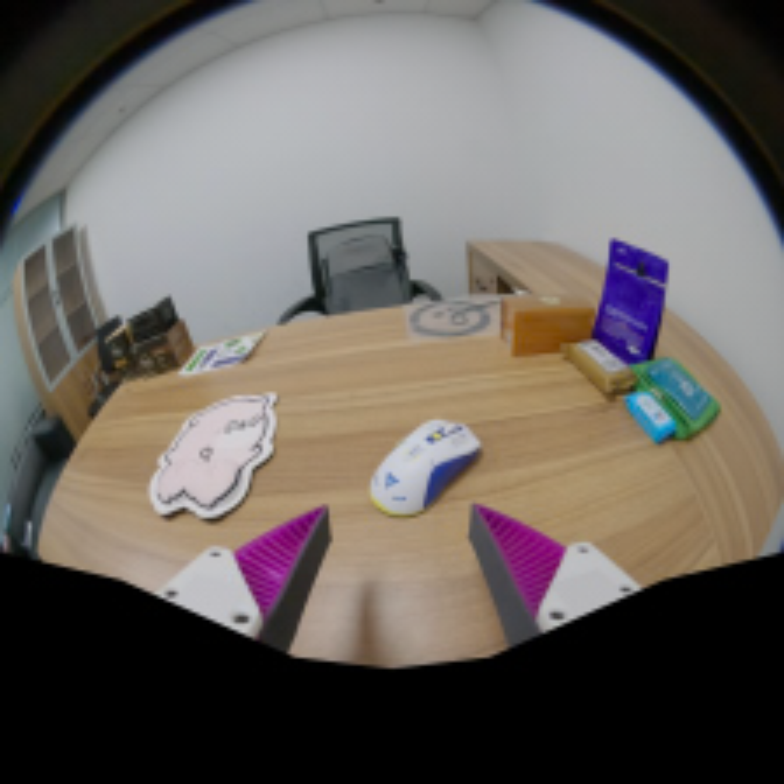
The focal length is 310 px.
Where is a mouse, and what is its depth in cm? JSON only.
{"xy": [425, 460], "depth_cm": 26.9}
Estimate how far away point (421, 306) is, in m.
0.645
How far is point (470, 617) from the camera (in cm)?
17.6
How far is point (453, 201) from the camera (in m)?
1.387
